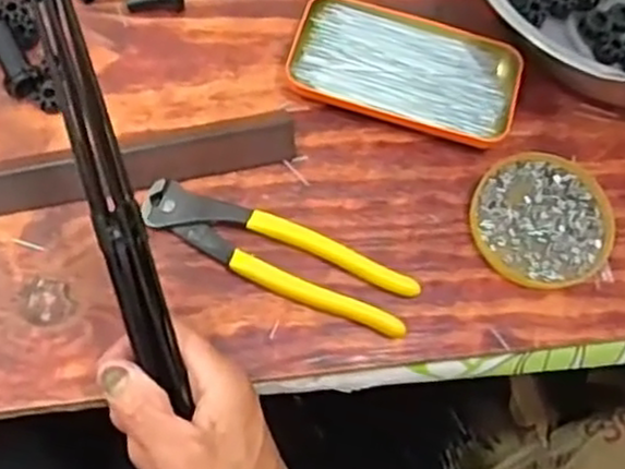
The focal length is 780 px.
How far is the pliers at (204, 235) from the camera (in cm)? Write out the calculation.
Opposite edges: (148, 189), (417, 296)
Real size across the line of sight ~ 16.8 cm
Apparent size = sqrt((417 - 148)**2 + (296 - 189)**2) = 289 px
Depth = focal length * real size / apparent size = 780 * 16.8 / 289 = 45.3 cm
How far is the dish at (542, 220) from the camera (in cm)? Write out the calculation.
Opposite edges: (469, 220), (615, 220)
Real size across the line of sight ~ 8.8 cm
Apparent size = 615 - 469 = 146 px
Depth = focal length * real size / apparent size = 780 * 8.8 / 146 = 47.0 cm
